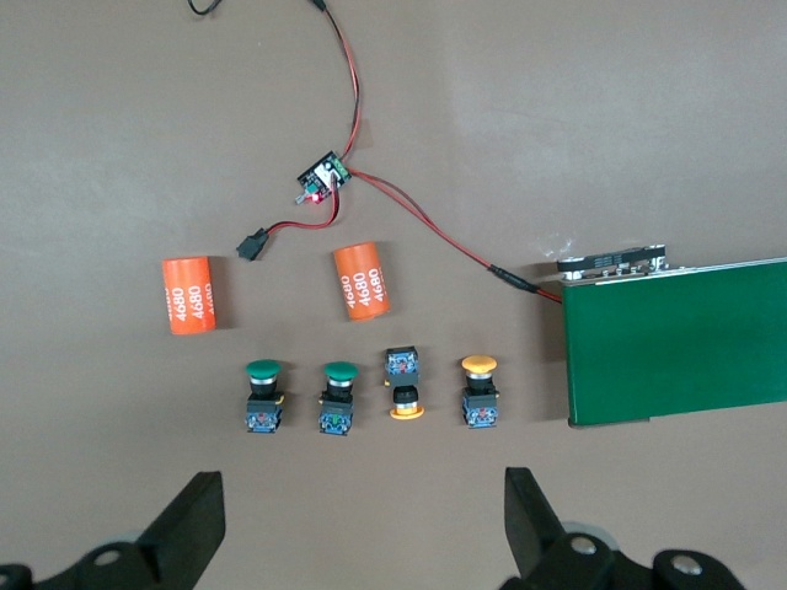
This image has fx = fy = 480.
From the camera's angle, does the yellow button located at (x=480, y=363) head right if it's pushed at the green-capped button located at (x=261, y=369)? -> no
Which direction should the yellow button located at (x=480, y=363) be nudged, right or left, to bring it sideways toward the orange cylinder located at (x=187, y=275) in the picture? -> left
With y measured upward from the image's bottom edge, is the y of the orange cylinder located at (x=187, y=275) greater than the y of the green-capped button located at (x=261, y=369)? -> yes
